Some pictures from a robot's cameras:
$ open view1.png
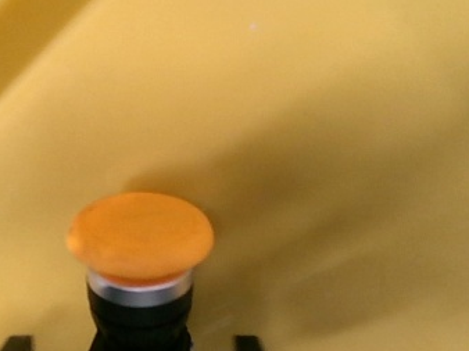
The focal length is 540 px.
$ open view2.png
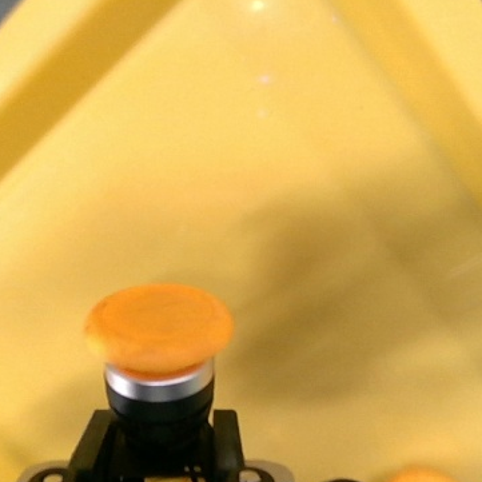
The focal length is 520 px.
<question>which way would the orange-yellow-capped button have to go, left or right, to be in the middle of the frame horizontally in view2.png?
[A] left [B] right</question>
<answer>B</answer>
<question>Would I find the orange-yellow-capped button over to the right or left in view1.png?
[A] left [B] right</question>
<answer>A</answer>
